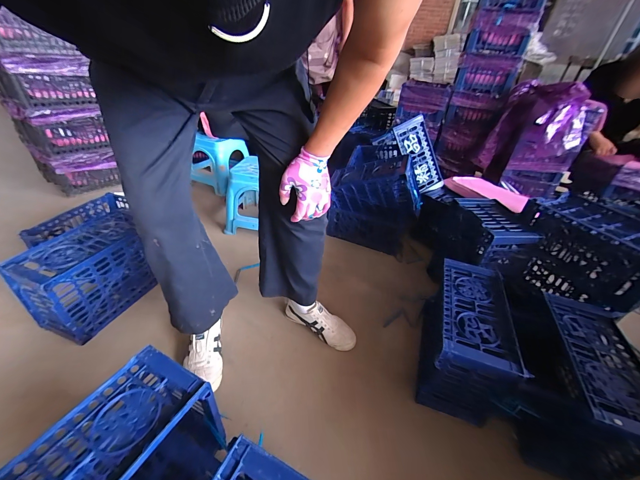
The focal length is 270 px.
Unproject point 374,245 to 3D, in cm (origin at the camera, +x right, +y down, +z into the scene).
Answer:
(24.6, 2.6, 123.3)

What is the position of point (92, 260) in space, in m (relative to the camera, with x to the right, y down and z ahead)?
(-0.616, 0.054, 0.735)

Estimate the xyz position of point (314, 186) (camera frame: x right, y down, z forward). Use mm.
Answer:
(-11, -106, 538)

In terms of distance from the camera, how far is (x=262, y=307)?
36.36 inches

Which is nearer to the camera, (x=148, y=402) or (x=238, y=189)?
(x=148, y=402)

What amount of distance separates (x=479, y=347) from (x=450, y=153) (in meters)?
1.284

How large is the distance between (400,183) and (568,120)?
739 millimetres

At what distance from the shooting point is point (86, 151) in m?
1.376

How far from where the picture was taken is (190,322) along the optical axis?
2.063 feet

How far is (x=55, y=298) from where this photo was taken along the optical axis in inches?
26.16

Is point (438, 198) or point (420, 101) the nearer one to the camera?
point (438, 198)

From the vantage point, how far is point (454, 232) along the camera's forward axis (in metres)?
1.018

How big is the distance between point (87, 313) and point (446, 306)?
3.234ft

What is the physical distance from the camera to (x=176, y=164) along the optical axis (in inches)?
19.01

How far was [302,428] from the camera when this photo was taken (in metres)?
0.626

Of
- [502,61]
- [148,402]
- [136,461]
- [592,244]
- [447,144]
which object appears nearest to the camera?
[136,461]

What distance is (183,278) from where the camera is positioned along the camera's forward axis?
56.5 centimetres

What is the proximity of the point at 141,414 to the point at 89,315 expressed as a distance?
1.698 feet

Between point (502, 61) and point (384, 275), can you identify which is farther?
point (502, 61)

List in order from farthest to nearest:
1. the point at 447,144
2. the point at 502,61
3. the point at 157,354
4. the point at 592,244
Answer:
the point at 447,144 → the point at 502,61 → the point at 592,244 → the point at 157,354

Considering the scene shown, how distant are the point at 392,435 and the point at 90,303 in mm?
878

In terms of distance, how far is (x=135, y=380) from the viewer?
483 millimetres

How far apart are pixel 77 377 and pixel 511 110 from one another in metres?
1.935
